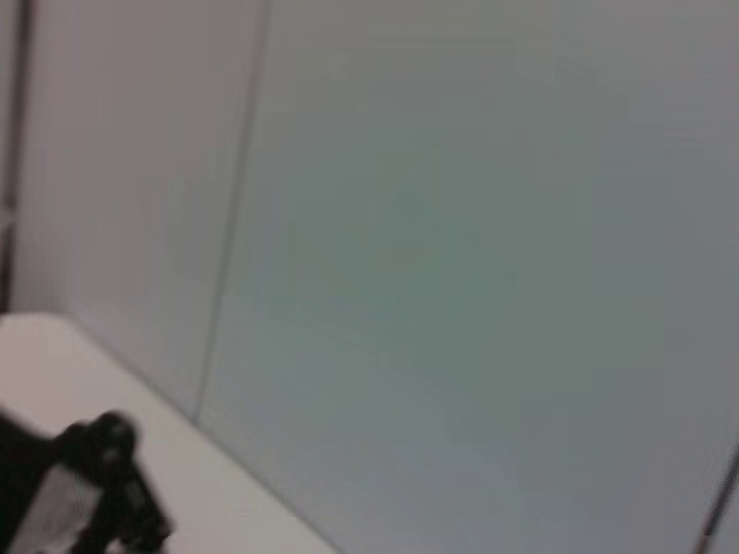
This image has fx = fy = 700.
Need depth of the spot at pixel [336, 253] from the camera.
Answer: 21.0 inches.
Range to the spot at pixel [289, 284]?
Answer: 22.5 inches.
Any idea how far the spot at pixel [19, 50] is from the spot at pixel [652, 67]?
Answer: 28.1 inches.
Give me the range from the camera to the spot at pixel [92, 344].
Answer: 30.3 inches.
